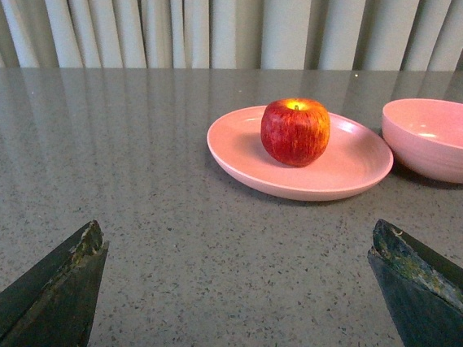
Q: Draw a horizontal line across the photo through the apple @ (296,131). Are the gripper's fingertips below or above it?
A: Below
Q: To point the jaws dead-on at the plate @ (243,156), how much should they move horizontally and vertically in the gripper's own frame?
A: Right: 3.8 cm and down: 11.4 cm
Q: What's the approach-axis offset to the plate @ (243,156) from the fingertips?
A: 24.1 cm
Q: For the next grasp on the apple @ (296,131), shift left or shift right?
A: Right
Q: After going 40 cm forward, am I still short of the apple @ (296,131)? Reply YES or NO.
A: NO
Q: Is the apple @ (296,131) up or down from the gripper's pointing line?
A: Down
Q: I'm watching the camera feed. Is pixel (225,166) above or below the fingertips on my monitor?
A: Above
